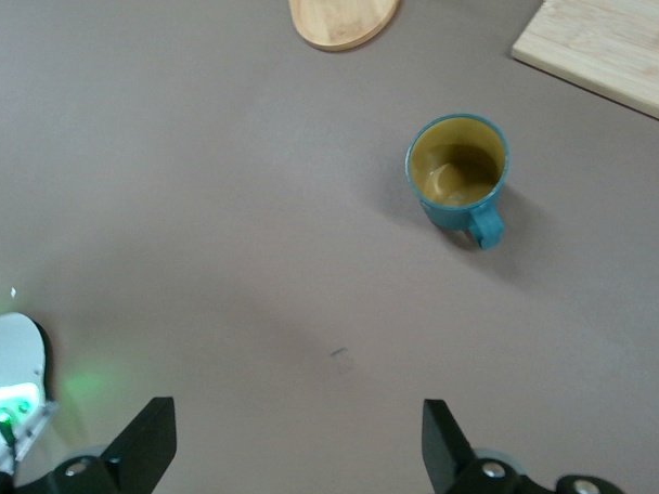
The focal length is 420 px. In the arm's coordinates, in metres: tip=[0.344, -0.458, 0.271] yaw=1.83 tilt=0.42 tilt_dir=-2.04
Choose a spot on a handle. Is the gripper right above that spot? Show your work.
Handle: pixel (487, 228)
Going straight down, the gripper lands at: (405, 373)
Offset right in the picture ≈ 0.085 m
Offset up in the picture ≈ 0.122 m
Picture right, in the arm's axes = (cos(yaw), sin(yaw)) = (cos(1.83), sin(1.83)) = (-0.256, 0.967)
Picture up, in the arm's axes = (-sin(yaw), cos(yaw)) = (-0.967, -0.256)
Move = offset right * picture right + offset up * picture up = 0.085 * (-0.256, 0.967) + 0.122 * (-0.967, -0.256) = (-0.140, 0.051) m
New position = tip + move = (0.344, -0.458) + (-0.140, 0.051) = (0.204, -0.407) m
Distance to move = sqrt((-0.140)^2 + 0.051^2) = 0.149 m
Lined up (within 0.02 m)? 0.149 >= 0.02, so no
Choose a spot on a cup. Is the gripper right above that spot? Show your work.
Cup: pixel (457, 157)
Going straight down, the gripper lands at: (405, 373)
Offset right in the picture ≈ 0.068 m
Offset up in the picture ≈ 0.213 m
Picture right, in the arm's axes = (cos(yaw), sin(yaw)) = (cos(1.83), sin(1.83)) = (-0.256, 0.967)
Picture up, in the arm's axes = (-sin(yaw), cos(yaw)) = (-0.967, -0.256)
Move = offset right * picture right + offset up * picture up = 0.068 * (-0.256, 0.967) + 0.213 * (-0.967, -0.256) = (-0.223, 0.011) m
New position = tip + move = (0.344, -0.458) + (-0.223, 0.011) = (0.121, -0.447) m
Distance to move = sqrt((-0.223)^2 + 0.011^2) = 0.223 m
Lined up (within 0.02 m)? 0.223 >= 0.02, so no
